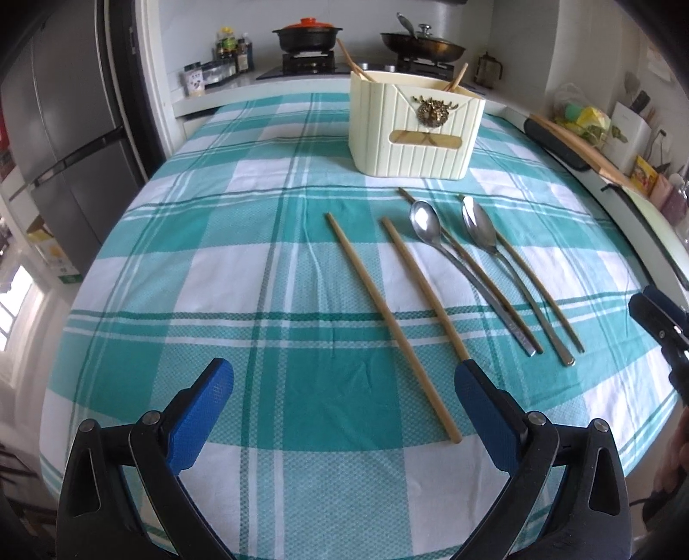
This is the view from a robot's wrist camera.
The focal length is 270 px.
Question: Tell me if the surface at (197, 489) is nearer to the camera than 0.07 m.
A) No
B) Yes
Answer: A

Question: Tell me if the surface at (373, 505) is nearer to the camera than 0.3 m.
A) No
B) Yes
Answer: B

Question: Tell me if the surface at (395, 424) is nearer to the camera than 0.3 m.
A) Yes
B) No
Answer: A

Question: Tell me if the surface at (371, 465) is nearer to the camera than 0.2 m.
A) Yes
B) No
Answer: A

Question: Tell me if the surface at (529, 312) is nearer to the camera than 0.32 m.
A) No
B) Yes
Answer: B

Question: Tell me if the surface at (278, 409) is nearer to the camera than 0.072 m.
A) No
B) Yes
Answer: A

